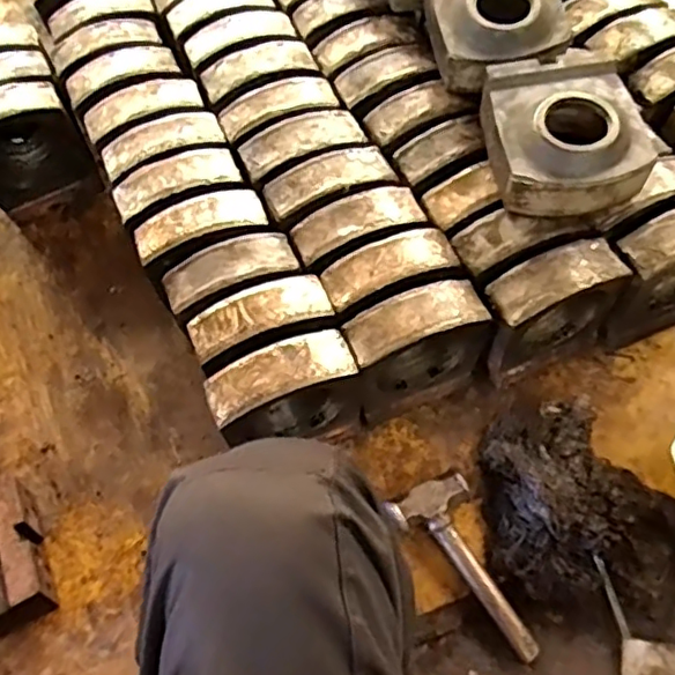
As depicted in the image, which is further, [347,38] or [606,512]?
[347,38]

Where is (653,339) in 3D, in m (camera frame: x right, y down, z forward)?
(0.443, 0.002, 0.924)

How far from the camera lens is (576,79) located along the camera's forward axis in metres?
0.79

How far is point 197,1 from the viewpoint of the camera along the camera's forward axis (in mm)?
1028

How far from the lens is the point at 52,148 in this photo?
1040 mm

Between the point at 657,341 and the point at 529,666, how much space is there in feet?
1.54

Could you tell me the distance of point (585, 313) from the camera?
840 mm

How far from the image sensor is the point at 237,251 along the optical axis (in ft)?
2.58

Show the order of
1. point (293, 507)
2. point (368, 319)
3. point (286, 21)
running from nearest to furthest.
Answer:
point (293, 507) → point (368, 319) → point (286, 21)

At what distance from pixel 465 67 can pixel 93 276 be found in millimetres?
632

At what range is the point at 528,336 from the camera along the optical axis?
2.786 feet

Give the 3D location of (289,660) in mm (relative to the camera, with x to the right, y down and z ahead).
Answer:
(-22, 145, 297)

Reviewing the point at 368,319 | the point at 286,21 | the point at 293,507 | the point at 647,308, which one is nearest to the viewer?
the point at 293,507

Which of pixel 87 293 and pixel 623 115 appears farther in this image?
pixel 87 293

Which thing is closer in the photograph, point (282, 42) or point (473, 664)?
point (473, 664)

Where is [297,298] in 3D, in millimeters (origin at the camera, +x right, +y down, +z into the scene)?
(-45, -44, 750)

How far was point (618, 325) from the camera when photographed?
87.0cm

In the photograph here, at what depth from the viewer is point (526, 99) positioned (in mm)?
783

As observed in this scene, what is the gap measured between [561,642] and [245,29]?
0.93 m

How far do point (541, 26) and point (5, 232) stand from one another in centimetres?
87.8

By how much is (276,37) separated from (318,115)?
0.19 metres

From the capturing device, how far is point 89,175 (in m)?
1.07

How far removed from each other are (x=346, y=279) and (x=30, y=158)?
1.978 ft
